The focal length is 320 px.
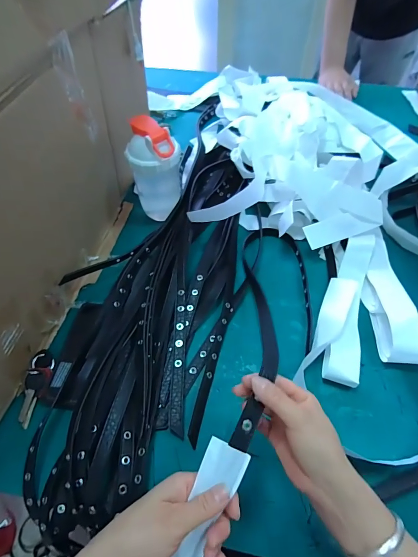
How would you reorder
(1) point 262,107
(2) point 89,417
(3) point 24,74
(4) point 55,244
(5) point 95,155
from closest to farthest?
(3) point 24,74, (2) point 89,417, (4) point 55,244, (5) point 95,155, (1) point 262,107

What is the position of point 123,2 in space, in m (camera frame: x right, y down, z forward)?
(-0.133, -0.431, 0.500)

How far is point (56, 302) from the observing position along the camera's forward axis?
19.68 inches

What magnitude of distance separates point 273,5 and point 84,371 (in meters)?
1.756

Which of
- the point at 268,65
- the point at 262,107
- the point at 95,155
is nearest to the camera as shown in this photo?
the point at 95,155

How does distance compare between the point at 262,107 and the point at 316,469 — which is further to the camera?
the point at 262,107

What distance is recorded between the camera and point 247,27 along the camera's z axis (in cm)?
153.1

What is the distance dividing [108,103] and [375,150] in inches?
21.17

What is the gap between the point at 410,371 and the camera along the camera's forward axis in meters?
0.478

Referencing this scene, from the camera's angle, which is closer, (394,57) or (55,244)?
(55,244)

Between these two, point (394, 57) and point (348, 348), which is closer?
point (348, 348)

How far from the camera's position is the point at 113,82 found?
54.5 centimetres

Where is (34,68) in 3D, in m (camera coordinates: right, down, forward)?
(-0.192, -0.230, 0.351)

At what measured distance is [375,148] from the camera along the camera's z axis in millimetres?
678

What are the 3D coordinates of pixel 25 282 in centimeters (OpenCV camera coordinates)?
(-24.3, 0.6, 42.3)

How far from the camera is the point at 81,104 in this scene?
468mm

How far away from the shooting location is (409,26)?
1.129m

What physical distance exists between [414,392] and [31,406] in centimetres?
55.0

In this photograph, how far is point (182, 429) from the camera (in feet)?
1.425

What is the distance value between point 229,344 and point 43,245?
309 mm

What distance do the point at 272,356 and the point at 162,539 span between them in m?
0.197

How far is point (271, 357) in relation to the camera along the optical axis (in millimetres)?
364

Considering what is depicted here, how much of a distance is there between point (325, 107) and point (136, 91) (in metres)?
0.416
